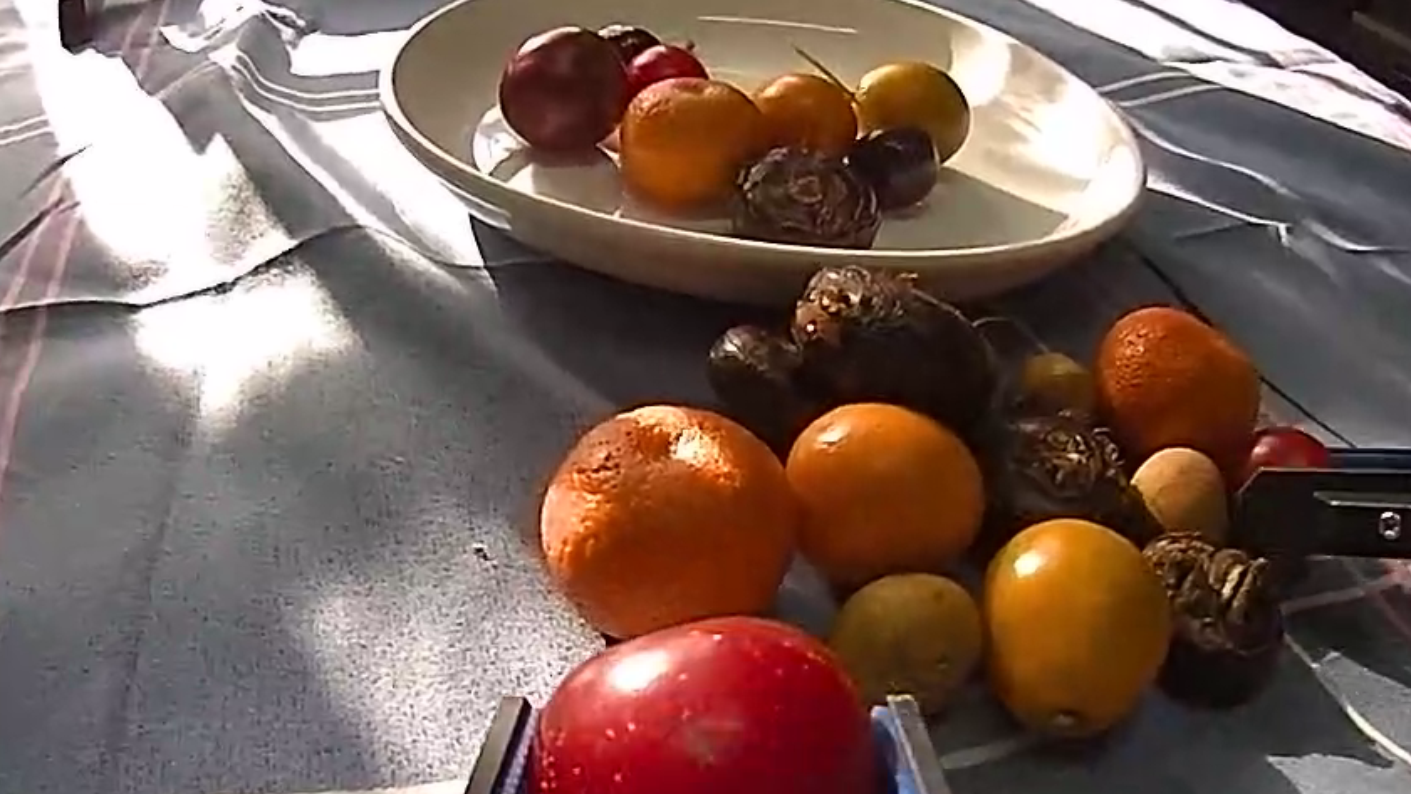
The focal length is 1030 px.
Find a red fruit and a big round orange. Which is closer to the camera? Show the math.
Red fruit: pixel (698, 769), depth ≈ 9.9 cm
Big round orange: pixel (671, 519), depth ≈ 17.0 cm
Compare the depths: 9.9 < 17.0
Closer to the camera: red fruit
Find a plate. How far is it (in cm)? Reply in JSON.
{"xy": [1044, 178], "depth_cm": 34.4}
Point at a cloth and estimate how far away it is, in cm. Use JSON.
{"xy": [46, 534], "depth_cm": 19.4}
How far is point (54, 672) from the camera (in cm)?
16.9
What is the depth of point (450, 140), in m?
0.309
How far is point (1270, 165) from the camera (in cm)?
42.1
